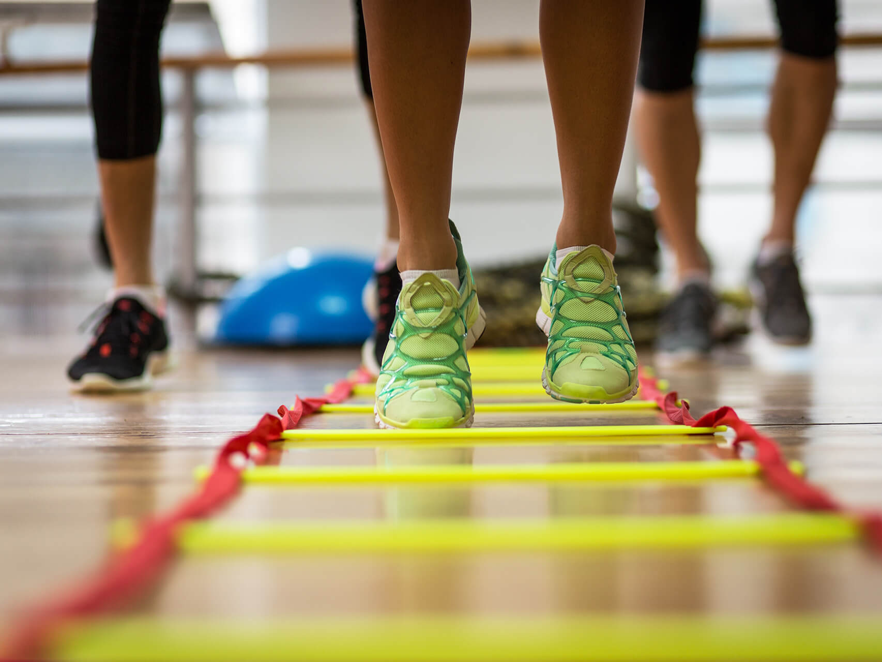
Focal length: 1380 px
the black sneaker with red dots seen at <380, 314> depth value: 2.11 metres
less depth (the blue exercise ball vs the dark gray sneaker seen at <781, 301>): the dark gray sneaker
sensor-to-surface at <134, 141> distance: 2.15 metres
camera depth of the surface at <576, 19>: 1.71 metres
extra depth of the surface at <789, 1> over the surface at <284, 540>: 1.09 metres
